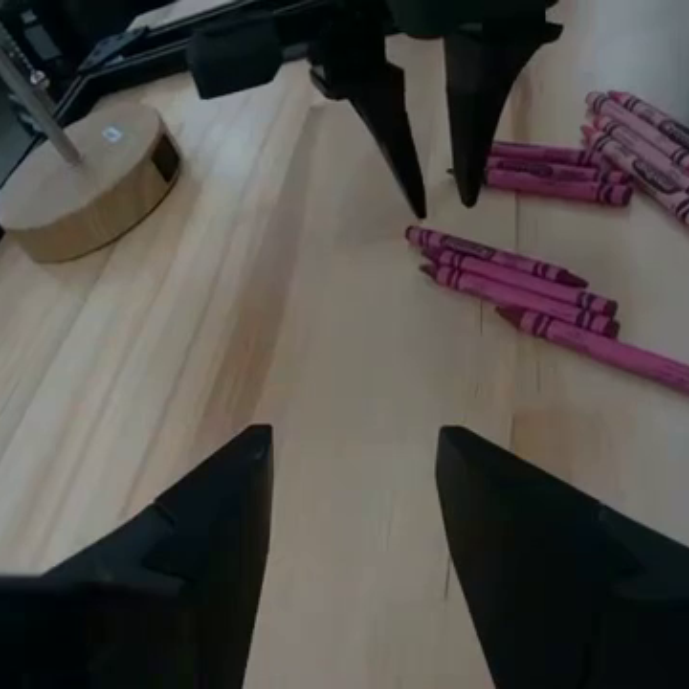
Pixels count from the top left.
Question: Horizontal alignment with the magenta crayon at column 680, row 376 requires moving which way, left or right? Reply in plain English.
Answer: To line up with the magenta crayon at column 680, row 376, the gripper must shift right.

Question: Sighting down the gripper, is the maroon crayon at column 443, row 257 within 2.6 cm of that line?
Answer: No.

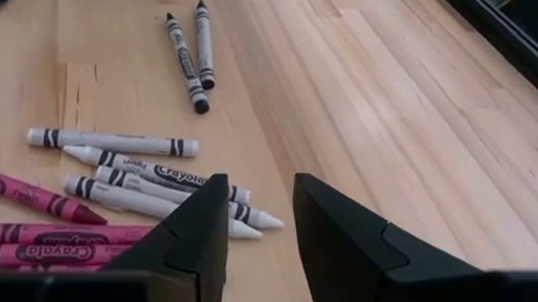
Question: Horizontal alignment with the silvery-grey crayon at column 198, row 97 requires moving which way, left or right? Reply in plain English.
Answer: To line up with the silvery-grey crayon at column 198, row 97, the gripper must shift left.

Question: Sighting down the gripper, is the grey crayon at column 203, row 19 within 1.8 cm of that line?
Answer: No.

